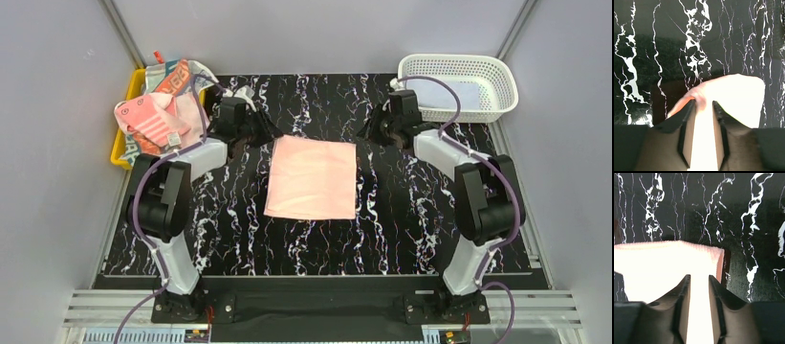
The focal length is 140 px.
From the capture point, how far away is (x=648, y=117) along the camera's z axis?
0.20 metres

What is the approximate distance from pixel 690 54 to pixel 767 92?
264 mm

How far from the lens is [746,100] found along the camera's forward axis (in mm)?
306

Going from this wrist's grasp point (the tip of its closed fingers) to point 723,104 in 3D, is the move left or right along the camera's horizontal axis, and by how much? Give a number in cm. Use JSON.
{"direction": "right", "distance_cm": 4.1}

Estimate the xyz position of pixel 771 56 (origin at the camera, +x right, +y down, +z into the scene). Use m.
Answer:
(0.204, -0.083, 0.385)

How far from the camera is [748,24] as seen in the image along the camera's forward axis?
32.0 cm

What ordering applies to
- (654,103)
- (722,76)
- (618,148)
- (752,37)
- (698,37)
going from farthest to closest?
(752,37) > (722,76) > (698,37) > (654,103) > (618,148)

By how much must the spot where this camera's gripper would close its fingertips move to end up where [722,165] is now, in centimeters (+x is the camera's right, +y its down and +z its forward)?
(0.8, 2.3, -7.5)

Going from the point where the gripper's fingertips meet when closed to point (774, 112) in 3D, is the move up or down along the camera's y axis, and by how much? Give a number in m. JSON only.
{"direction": "down", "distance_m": 0.062}

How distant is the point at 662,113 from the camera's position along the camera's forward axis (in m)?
0.21

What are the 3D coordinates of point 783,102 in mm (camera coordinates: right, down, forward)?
(279, 57, 445)

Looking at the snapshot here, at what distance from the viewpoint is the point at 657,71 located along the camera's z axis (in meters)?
0.20

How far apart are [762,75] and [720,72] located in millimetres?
154

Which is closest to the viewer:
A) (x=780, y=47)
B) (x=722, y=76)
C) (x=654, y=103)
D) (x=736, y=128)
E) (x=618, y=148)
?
(x=618, y=148)

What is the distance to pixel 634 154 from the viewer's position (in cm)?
3.1

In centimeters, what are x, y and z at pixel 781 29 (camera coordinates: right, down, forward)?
(25.1, -17.1, 41.3)

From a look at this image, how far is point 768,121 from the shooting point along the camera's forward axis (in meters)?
0.39

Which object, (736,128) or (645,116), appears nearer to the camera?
(736,128)

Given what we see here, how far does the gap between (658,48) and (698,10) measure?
0.332 feet

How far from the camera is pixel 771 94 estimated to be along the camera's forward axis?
396 mm

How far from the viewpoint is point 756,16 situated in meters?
0.34

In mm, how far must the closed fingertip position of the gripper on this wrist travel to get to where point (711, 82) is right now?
93

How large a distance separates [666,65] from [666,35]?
0.146 ft

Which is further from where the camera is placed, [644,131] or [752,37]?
[752,37]

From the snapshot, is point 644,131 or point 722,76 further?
point 722,76

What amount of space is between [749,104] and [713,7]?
0.22 meters

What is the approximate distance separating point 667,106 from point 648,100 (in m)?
0.03
